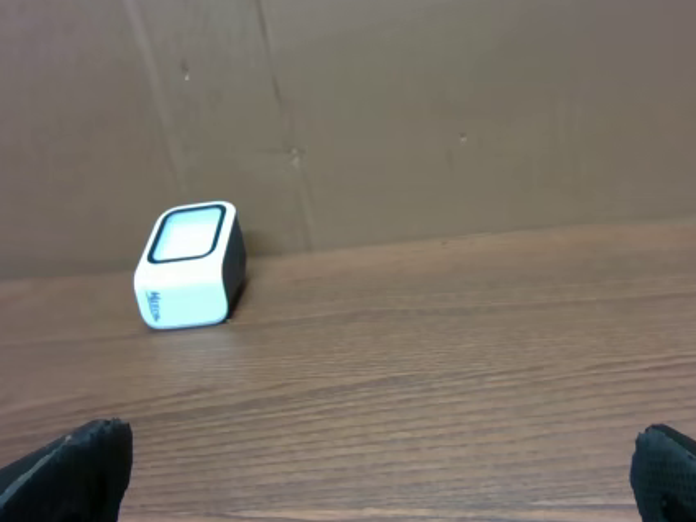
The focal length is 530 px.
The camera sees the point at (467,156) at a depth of 58.3cm.
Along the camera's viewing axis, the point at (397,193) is 61.5cm out.
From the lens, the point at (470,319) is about 46.0cm away.
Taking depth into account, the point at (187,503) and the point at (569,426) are 24.4cm apart.
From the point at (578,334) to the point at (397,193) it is 27.5cm.
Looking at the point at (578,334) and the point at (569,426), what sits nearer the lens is the point at (569,426).
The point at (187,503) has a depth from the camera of 33.5cm.
